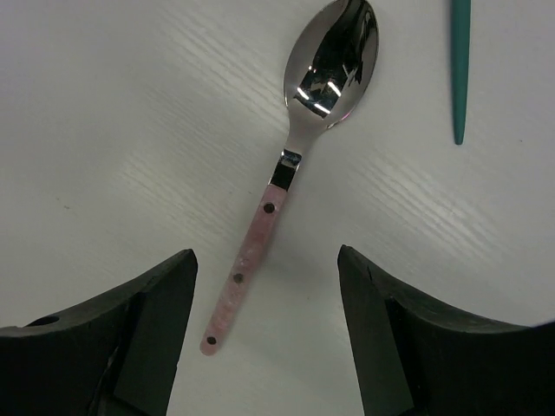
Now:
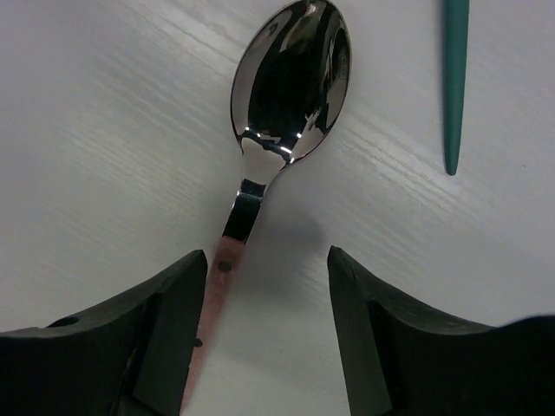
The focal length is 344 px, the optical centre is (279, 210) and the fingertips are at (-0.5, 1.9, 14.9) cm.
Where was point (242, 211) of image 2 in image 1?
[285, 166]
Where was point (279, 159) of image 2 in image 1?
[320, 122]
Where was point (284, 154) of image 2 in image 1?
[325, 115]
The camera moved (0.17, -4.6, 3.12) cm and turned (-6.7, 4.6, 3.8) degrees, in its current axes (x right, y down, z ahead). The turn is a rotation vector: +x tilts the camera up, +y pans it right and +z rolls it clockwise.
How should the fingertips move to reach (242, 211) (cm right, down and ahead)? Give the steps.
Match in image 1: (285, 166)
Lens distortion: small
Corrected for the turn = (285, 166) rotated by (6.7, -4.6, -3.8) degrees = (253, 125)
Parallax in y = 125 - 211 = -86 px
Pixels from centre = 125 - 210 = -85 px
Depth = (focal length × move down - pixels from centre × move ahead) / parallax = (344 × (-4.6) - (-85) × 3.12) / (-86) = (-1582.4 - (-265.2)) / (-86) = -1317.2 / (-86) = 15.3 cm
Right of the camera = (x - centre x) × depth / focal length = (242 - 279) × 15.3 / 344 = -1.6 cm
Down from the camera = (y - centre y) × depth / focal length = (211 - 210) × 15.3 / 344 = 0.0 cm
Offset = (right, down, depth) - fingertips = (-1.6, 0.0, 15.3) - (-0.5, 1.9, 14.9) = (-1.1, -1.9, 0.4) cm
Between the fingers? no
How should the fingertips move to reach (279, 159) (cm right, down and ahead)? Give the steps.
Match in image 1: (320, 122)
Lens distortion: small
Corrected for the turn = (320, 122) rotated by (6.7, -4.6, -3.8) degrees = (286, 77)
Parallax in y = 77 - 159 = -82 px
Pixels from centre = 77 - 210 = -133 px
Depth = (focal length × move down - pixels from centre × move ahead) / parallax = (344 × (-4.6) - (-133) × 3.12) / (-82) = (-1582.4 - (-414.96)) / (-82) = -1167.44 / (-82) = 14.2 cm
Right of the camera = (x - centre x) × depth / focal length = (279 - 279) × 14.2 / 344 = 0.0 cm
Down from the camera = (y - centre y) × depth / focal length = (159 - 210) × 14.2 / 344 = -2.1 cm
Offset = (right, down, depth) - fingertips = (0.0, -2.1, 14.2) - (-0.5, 1.9, 14.9) = (0.5, -4.0, -0.7) cm
Between the fingers? no
